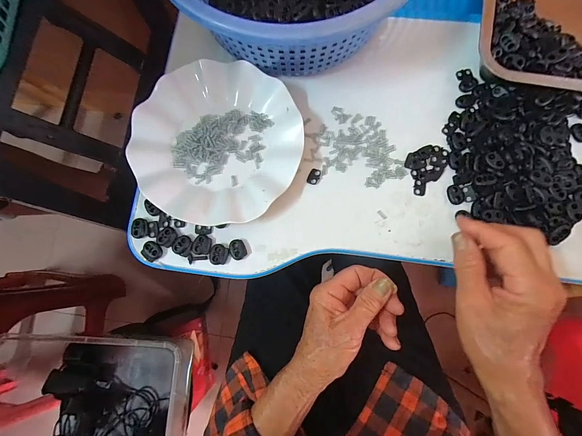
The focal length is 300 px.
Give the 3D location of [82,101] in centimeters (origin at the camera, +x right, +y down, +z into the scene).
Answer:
(-30.2, -16.9, 43.4)

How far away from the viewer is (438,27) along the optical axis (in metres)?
0.36

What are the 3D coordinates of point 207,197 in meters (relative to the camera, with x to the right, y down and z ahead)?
(-0.088, -0.022, 0.318)

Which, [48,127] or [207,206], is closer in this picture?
[207,206]

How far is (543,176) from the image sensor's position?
0.30 metres

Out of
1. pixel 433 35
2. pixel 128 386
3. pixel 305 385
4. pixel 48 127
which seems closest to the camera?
pixel 305 385

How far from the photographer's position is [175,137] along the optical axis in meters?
0.34

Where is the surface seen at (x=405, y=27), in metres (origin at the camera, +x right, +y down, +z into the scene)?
(0.139, -0.231, 0.363)

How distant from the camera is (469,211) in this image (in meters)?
0.31

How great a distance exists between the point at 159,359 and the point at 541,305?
2.020 feet

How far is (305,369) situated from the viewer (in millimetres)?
274

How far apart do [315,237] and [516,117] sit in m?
0.25

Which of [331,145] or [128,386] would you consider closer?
[331,145]

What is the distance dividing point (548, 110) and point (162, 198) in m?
0.41

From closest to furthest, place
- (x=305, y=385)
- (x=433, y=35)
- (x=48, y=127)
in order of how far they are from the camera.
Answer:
(x=305, y=385) → (x=433, y=35) → (x=48, y=127)

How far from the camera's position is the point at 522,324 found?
21.5 cm

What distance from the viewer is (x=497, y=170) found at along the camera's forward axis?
301mm

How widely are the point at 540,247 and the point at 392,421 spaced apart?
266 mm

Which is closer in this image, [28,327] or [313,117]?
[313,117]

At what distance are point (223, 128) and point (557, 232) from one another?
35.9 cm

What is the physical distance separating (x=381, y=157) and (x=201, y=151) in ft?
0.65

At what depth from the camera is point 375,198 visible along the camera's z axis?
32.2cm

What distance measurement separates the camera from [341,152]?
33.3 centimetres
